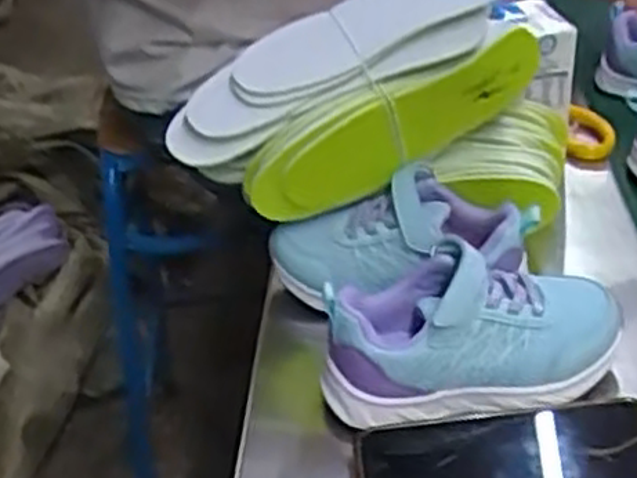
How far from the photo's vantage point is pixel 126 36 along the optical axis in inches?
35.45

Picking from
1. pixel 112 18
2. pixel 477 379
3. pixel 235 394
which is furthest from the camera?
pixel 235 394

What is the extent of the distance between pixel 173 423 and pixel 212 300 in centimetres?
23.2

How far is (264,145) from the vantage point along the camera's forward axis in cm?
52.3

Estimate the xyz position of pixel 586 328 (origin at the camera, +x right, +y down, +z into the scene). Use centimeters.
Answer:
(14.2, 4.7, 47.8)

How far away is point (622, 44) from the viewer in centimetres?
80.7

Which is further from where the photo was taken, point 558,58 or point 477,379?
point 558,58

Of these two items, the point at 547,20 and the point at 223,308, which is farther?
the point at 223,308

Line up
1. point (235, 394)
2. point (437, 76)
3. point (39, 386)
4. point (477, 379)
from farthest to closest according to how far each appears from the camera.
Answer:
1. point (235, 394)
2. point (39, 386)
3. point (437, 76)
4. point (477, 379)

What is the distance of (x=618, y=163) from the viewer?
67.5cm

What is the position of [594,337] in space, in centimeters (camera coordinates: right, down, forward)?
(14.6, 5.2, 47.6)

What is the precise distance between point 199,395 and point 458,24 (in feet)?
3.689

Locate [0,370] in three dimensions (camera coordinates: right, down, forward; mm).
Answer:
(-470, 196, 1381)

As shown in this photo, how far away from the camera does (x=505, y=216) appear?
1.725 feet

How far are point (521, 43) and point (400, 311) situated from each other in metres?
0.165

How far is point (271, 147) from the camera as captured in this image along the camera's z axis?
0.522 metres

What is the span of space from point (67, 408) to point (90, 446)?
0.077m

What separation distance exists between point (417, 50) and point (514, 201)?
10.8 centimetres

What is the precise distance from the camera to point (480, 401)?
46.9 cm

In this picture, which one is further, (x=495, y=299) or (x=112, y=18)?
(x=112, y=18)

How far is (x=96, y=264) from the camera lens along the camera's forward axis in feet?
5.148

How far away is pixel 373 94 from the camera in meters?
0.513

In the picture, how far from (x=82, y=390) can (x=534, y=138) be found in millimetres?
1094
